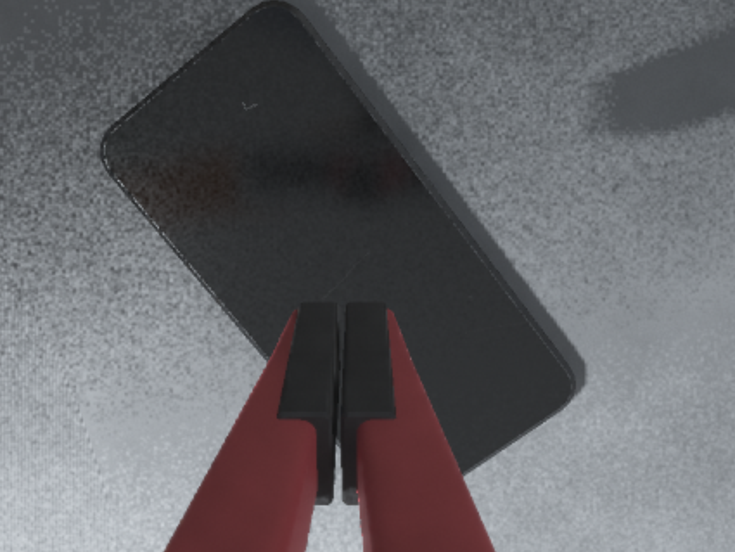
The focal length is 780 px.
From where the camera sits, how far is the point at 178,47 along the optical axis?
22.7 centimetres

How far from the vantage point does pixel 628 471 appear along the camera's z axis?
260mm

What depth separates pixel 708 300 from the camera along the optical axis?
0.804 ft

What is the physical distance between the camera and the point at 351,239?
0.233 meters

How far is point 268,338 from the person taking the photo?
0.241 m

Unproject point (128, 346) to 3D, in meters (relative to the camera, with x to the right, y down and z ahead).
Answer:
(-0.077, 0.023, 0.251)

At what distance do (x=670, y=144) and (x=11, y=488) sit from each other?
239 millimetres

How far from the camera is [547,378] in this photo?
0.798ft

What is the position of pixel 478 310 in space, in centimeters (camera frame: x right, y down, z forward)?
(3.3, 1.0, 23.8)

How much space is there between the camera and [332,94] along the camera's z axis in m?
0.222

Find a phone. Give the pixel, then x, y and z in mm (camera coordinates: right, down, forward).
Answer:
[329, 224], at (-11, -15, 232)

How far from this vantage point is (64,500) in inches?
10.45
